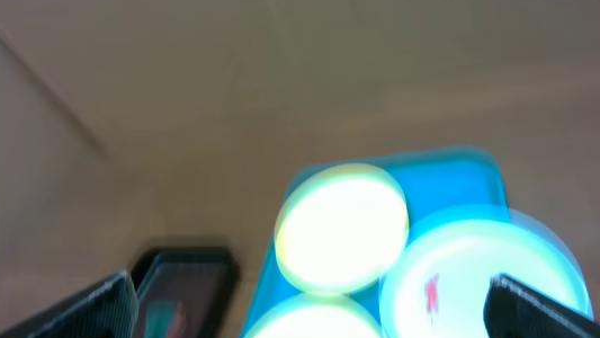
[INFO] viewer distance to the spot at (370, 240): 46.7cm
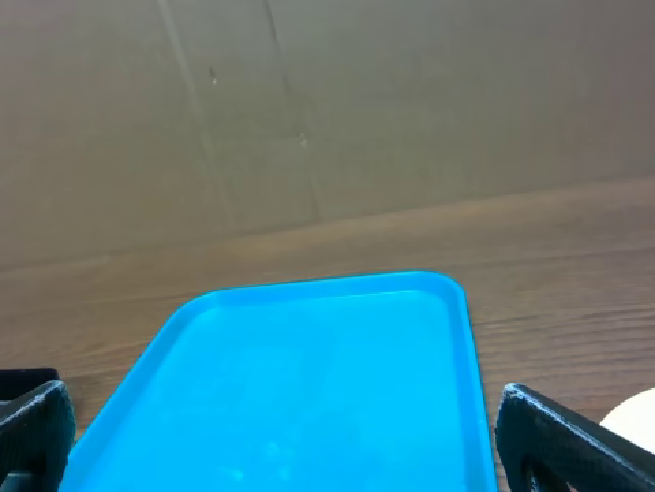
[INFO] viewer distance to the spot at (291, 222): 66.4cm
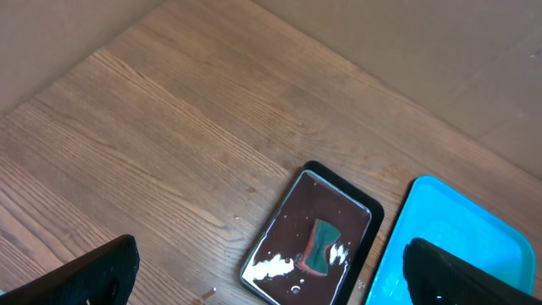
[INFO] viewer distance to the spot at (237, 97): 62.8cm
